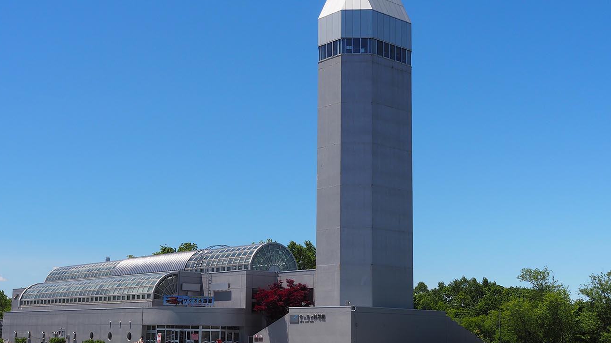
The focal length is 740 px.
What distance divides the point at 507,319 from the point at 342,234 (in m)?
18.7

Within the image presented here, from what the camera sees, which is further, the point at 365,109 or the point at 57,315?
the point at 57,315

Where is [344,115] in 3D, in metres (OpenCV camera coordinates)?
(3.29, -4.83, 63.70)

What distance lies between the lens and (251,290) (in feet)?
234

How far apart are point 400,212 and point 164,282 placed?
25.2 meters

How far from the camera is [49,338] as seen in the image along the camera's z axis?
78.2 m

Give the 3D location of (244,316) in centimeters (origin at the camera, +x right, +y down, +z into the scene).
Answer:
(-580, 1373, 7003)

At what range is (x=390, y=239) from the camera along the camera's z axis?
6365 centimetres

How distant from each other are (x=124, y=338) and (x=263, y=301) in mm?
13213

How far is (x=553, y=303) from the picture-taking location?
66.3 meters

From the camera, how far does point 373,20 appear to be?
65.3 meters

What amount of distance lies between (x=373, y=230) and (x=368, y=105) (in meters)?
10.7

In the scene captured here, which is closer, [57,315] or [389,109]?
[389,109]

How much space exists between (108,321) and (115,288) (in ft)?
23.4

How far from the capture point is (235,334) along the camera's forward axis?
69.4 metres

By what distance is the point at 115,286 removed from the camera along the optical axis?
254 feet

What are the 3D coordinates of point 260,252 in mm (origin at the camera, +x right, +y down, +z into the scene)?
(-4693, 8423, 76749)

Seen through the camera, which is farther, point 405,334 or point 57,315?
point 57,315

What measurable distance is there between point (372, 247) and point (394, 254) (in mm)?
2610

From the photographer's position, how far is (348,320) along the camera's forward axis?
58.2 m

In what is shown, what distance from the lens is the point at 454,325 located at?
64.0 metres
